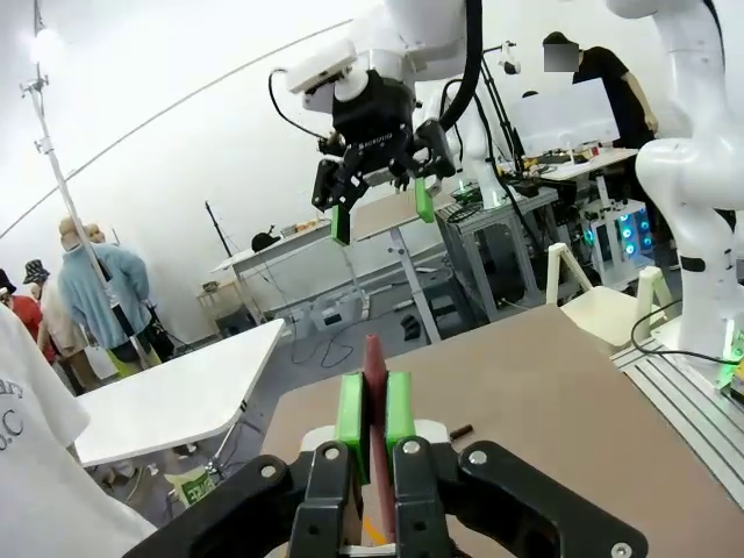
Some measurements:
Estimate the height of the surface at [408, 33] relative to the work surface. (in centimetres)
51.6 cm
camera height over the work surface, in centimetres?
40.2 cm
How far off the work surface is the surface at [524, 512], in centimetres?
31.6 cm
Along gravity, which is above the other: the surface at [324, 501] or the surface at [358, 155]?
the surface at [358, 155]
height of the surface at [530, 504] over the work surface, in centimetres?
31.8 cm
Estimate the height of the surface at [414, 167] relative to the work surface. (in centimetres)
36.9 cm
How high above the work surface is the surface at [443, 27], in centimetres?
50.7 cm
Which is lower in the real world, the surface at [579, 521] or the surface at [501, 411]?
the surface at [501, 411]
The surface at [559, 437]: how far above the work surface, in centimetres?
0.0 cm
